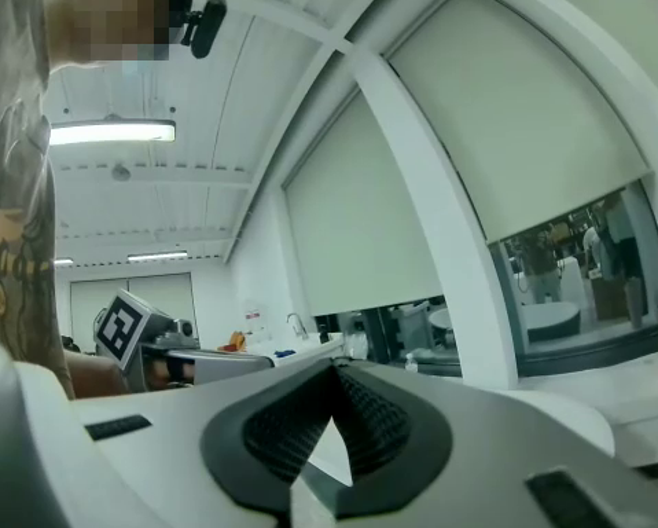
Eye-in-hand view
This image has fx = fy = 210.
Which sits further from the lens, point [419, 121] or point [341, 164]? Answer in JSON.

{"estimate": "point [341, 164]"}

Tell me the distance from the viewpoint to point [392, 161]. (Unit: centimetres) Answer in JSON.

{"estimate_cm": 116.1}

I want to know how far point [433, 362] is from the camera. (Unit: centimetres) Answer in JSON.

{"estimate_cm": 127.1}

From where this photo was taken, how far away is point [469, 149]? (Unit: centimetres) Answer in JSON.

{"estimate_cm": 79.7}

What's the distance to point [386, 263] from the camera position? (Unit: centimetres) Answer in JSON.

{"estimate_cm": 128.2}

what's the real distance point [392, 161] to point [386, 263]
(Unit: centimetres) Answer in JSON.

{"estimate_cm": 63.4}

How far into the scene is point [455, 120], counting from the camera? (Unit: centimetres) Answer in JSON.

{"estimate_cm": 81.5}

